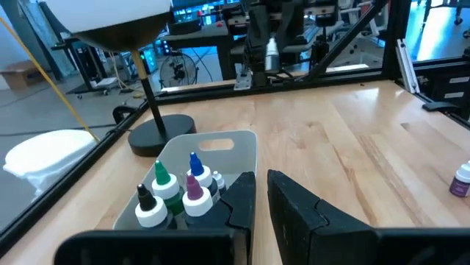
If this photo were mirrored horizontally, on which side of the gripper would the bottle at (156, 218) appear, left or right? right
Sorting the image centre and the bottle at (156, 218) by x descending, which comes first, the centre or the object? the centre
